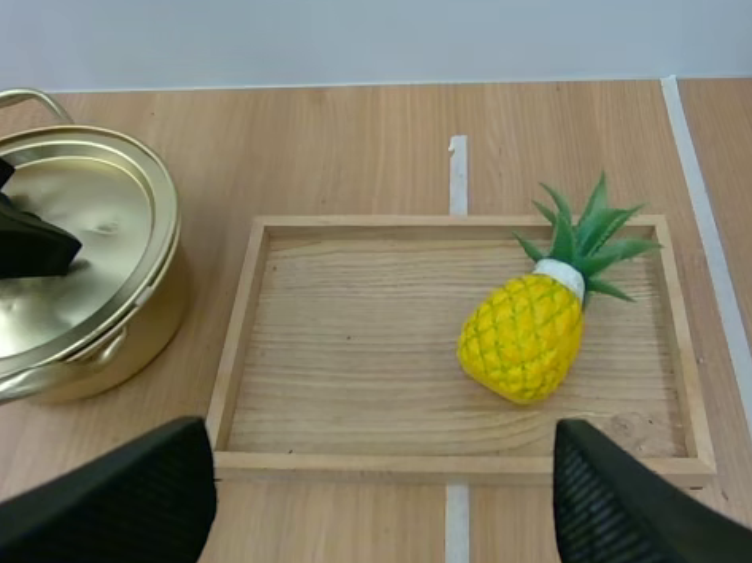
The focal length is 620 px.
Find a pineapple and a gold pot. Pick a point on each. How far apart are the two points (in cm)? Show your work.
Pineapple: at (520, 339), depth ≈ 29.9 cm
Gold pot: at (43, 339), depth ≈ 30.1 cm
Gap across the image ≈ 23.4 cm
Depth gap = 30.1 - 29.9 = 0.2 cm
Distance = √(gap across the image² + depth gap²) = √(23.4² + 0.2²) = 23.4 cm
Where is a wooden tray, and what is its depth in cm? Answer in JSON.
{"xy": [341, 384], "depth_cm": 35.0}
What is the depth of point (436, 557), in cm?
30.7
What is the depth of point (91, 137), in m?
0.371
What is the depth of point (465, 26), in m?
0.444
